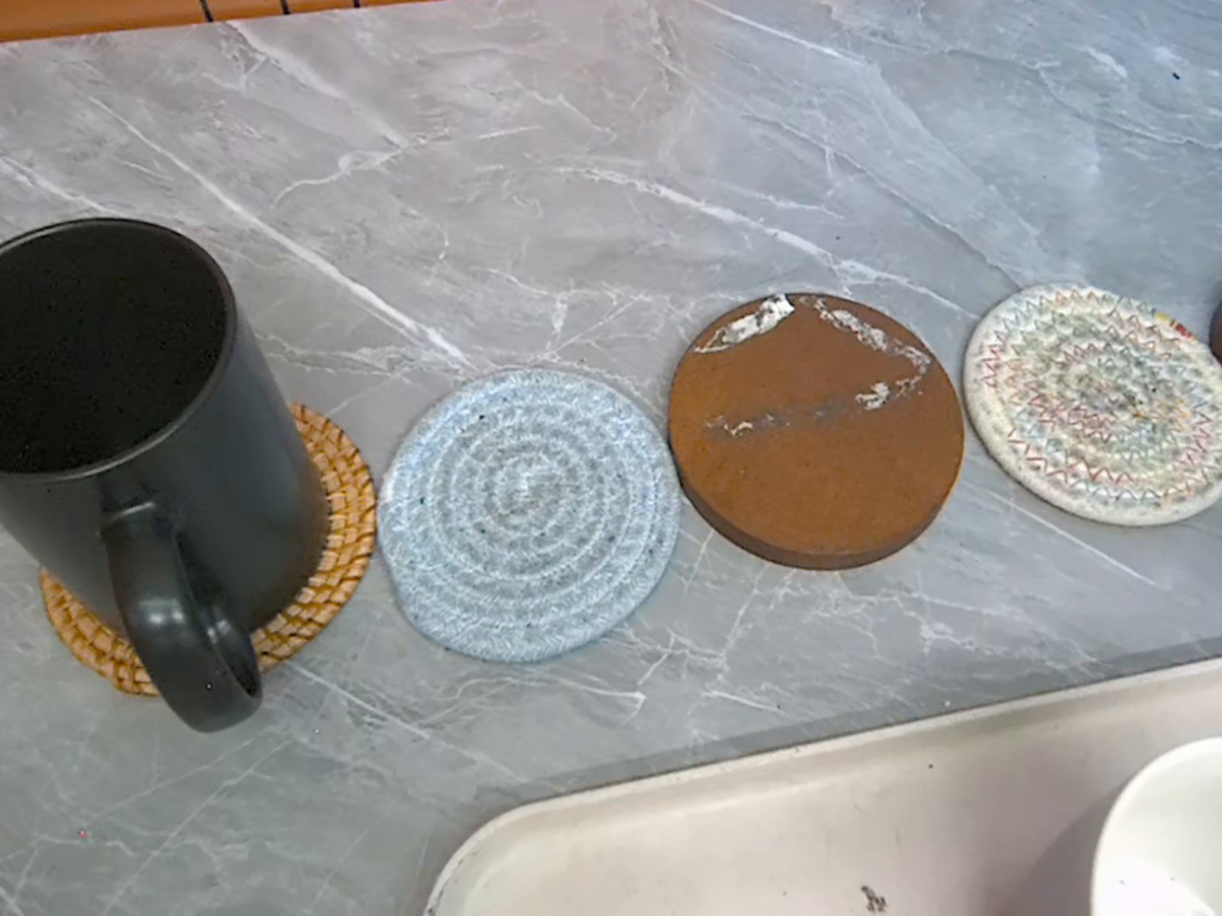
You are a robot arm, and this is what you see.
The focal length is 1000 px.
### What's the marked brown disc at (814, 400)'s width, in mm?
~108 mm.

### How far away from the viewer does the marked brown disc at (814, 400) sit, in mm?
~370 mm.

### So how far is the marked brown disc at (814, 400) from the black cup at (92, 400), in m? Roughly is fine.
~0.24 m.

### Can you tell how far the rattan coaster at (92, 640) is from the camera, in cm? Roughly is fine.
~32 cm.

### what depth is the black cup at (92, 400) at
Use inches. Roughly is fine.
~12 in.

